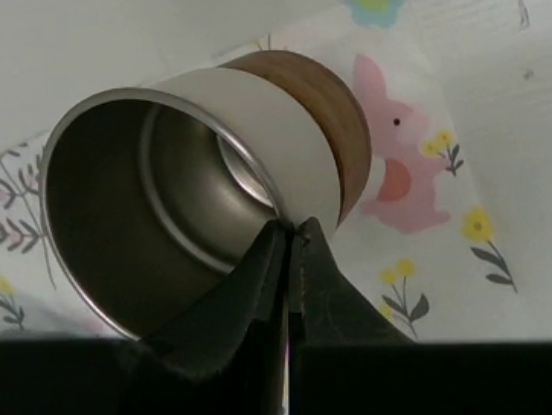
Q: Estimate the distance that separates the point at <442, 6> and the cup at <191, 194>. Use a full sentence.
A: In the real scene, the point at <442, 6> and the cup at <191, 194> are separated by 0.120 m, point to point.
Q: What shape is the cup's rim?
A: round
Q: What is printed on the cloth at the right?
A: It is a pink bunny with yellow flowers.
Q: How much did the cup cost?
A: can't tell from the photo
